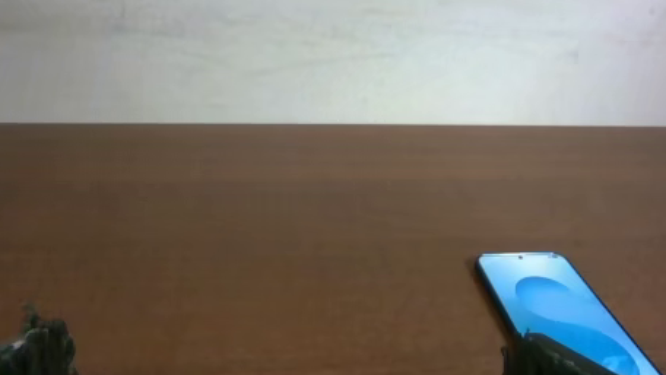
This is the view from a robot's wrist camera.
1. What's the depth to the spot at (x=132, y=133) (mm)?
578
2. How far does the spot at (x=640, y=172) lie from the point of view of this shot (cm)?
57.0
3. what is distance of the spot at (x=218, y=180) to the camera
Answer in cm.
49.4
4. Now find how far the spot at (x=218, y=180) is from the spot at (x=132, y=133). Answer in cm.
16.6
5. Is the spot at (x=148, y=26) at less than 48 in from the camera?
yes
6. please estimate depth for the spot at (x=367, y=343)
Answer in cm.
31.9
